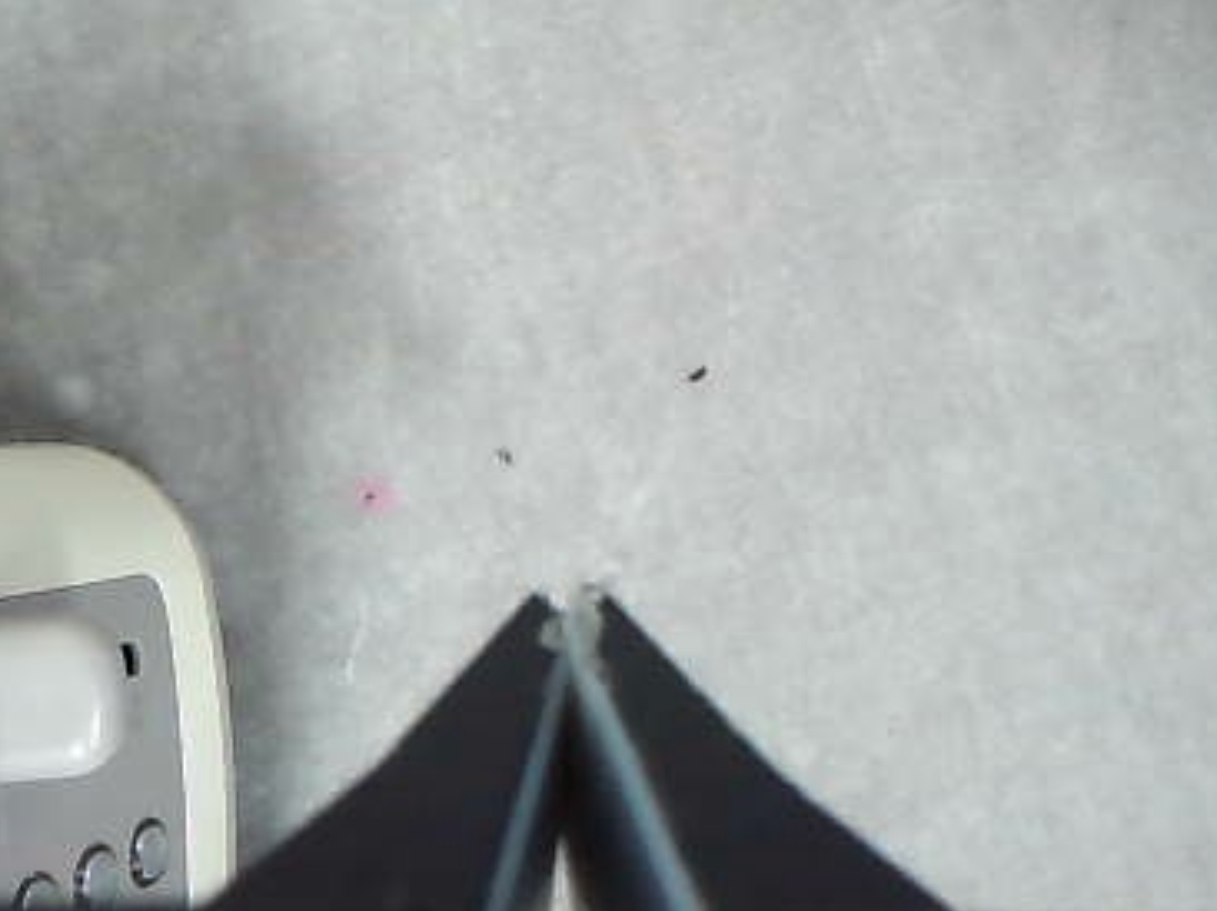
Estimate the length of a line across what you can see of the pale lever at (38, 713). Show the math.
Actual size ≈ 2.8 cm
Edge pixels: (31, 615), (44, 780)
Size in the image = sqrt((44 - 31)^2 + (780 - 615)^2) = 166 px
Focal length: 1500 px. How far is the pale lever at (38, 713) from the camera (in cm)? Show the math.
Distance from the camera = focal length * actual size / size in the image = 1500 * 2.8 / 166 = 25.3 cm
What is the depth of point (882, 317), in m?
0.355
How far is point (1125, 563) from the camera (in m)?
0.341
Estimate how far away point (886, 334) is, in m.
0.354
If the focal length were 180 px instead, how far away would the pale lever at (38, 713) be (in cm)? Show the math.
Distance from the camera = focal length * actual size / size in the image = 180 * 2.8 / 166 = 3.0 cm
